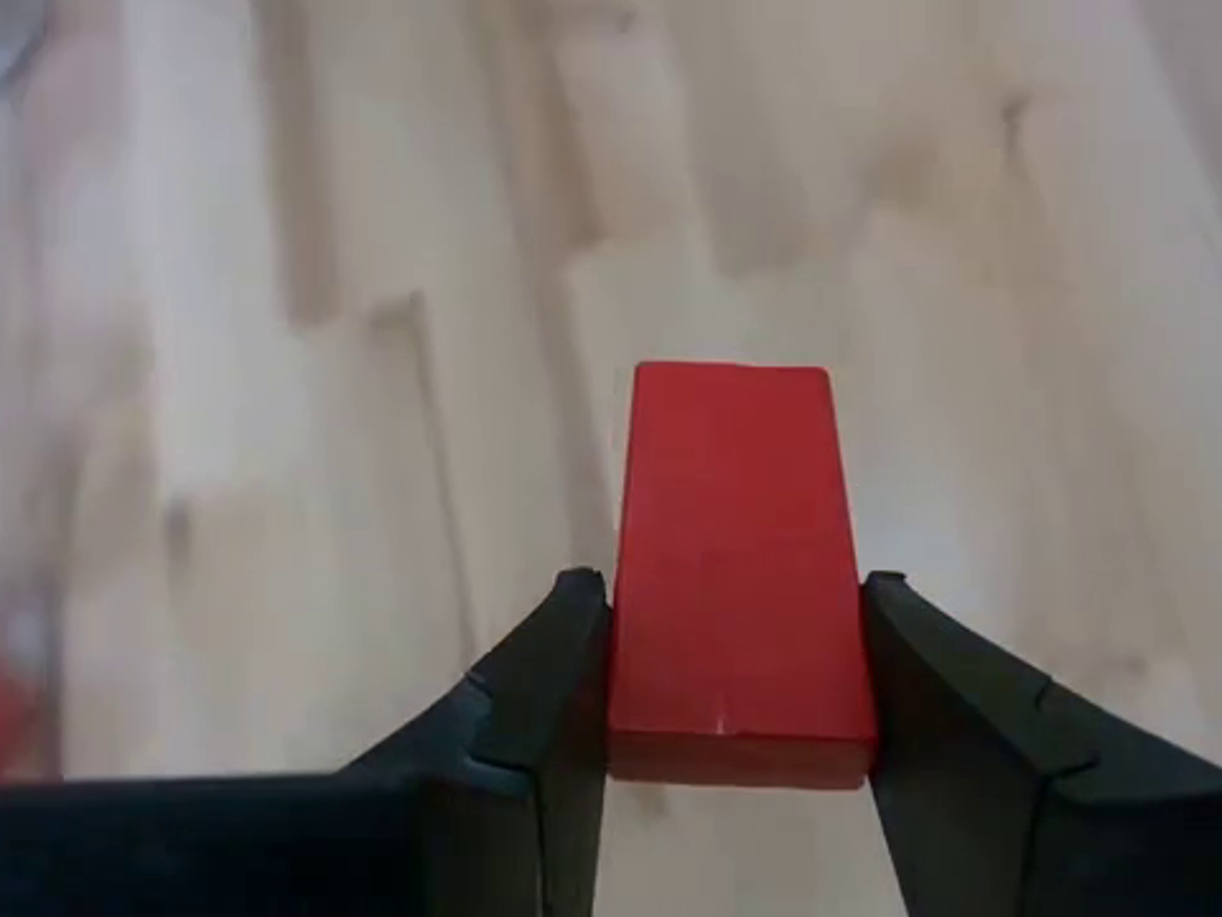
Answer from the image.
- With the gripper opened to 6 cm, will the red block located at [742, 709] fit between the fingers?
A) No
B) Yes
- B
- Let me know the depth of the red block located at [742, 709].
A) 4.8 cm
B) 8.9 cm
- B
